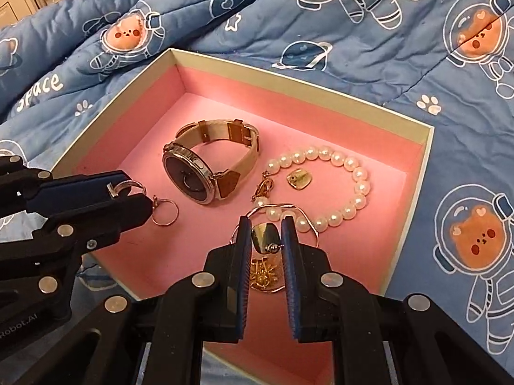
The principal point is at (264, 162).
(1) Express the location of the watch relative to the camera as a 3D vector in centimeters, with the axes being x forward, y right, z up.
Solution: (16.2, -4.3, -1.4)
(2) in camera coordinates (x forward, y right, z up), what is the position of the small gold charm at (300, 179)? use centimeters.
Solution: (18.3, 2.3, -1.8)
